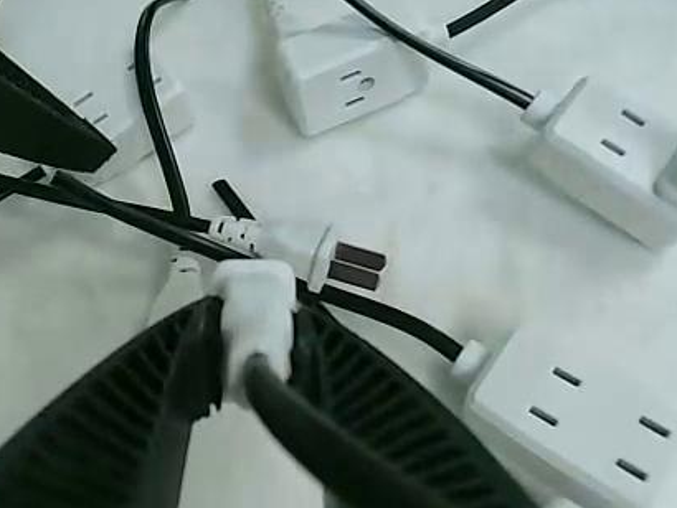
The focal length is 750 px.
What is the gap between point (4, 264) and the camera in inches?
9.69

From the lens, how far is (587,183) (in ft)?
0.724

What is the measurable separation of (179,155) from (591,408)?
0.152m

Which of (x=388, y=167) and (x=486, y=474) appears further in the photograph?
(x=388, y=167)

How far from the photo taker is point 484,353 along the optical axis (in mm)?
210

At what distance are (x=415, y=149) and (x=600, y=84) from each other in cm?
5.8

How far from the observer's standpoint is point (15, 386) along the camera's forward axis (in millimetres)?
227

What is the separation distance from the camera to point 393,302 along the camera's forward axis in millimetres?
228

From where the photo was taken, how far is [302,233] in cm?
22.6

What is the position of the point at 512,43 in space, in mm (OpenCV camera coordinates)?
(60, -73, 264)

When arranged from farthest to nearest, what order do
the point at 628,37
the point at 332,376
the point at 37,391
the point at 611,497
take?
the point at 628,37, the point at 37,391, the point at 611,497, the point at 332,376

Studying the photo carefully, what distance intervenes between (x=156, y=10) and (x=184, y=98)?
0.166 feet

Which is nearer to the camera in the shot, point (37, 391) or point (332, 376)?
point (332, 376)

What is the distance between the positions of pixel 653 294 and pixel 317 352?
138 mm

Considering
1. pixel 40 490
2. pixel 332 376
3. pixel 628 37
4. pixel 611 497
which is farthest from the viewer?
pixel 628 37

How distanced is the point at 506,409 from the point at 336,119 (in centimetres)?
10.9

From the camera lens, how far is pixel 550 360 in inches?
7.83

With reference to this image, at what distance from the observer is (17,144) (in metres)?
0.208

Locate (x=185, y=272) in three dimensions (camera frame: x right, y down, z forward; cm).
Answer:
(-4.7, 0.6, 22.9)

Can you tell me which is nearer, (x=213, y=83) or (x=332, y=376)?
(x=332, y=376)

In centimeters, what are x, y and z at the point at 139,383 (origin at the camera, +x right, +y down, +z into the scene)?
(-2.8, 1.9, 10.6)

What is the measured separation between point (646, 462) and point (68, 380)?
159mm

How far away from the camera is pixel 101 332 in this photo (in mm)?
232
